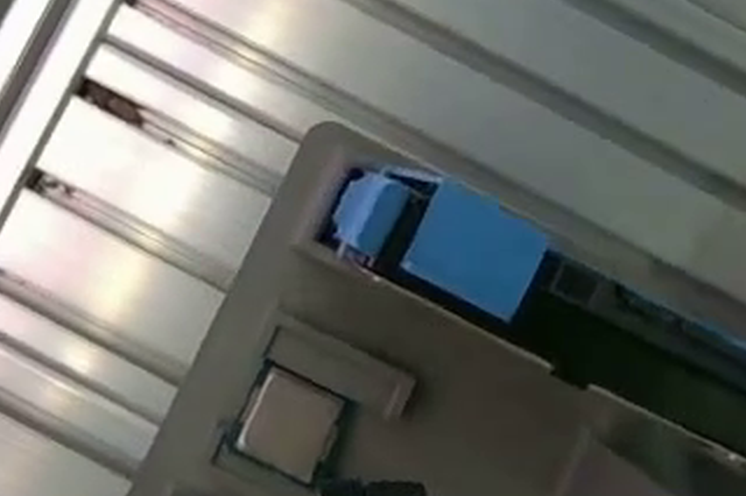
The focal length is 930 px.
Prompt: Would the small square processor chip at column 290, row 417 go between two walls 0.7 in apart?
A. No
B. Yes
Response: A

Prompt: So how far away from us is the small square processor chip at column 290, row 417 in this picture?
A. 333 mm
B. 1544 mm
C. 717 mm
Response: A

